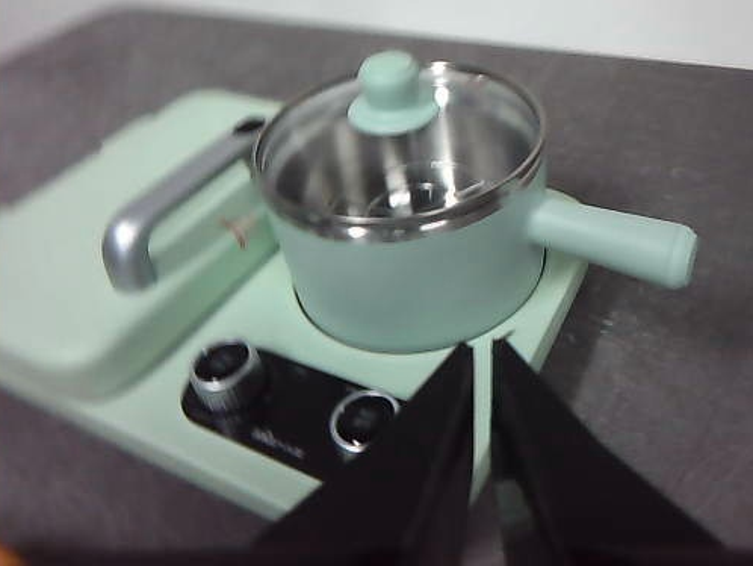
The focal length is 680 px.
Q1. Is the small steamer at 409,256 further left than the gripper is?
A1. yes

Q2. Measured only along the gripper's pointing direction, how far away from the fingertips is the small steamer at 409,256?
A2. It's 18.5 cm.

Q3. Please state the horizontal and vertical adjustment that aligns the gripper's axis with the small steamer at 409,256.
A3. You'd move 3.4 cm left and 6.8 cm down.

